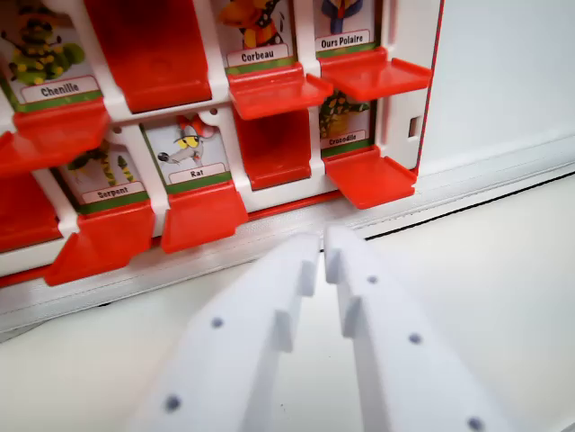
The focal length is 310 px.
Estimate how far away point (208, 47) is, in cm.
9.7
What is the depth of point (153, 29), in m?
0.090
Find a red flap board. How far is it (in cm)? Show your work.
Location: (204, 215)
Edge pixels: (164, 226), (242, 204)
Size in pixels = sqrt((242 - 164)^2 + (226 - 204)^2) = 81 px
True size ≈ 2.8 cm
Distance = focal length * true size / size in pixels = 310 * 2.8 / 81 = 10.7 cm
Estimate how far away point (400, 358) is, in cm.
5.4
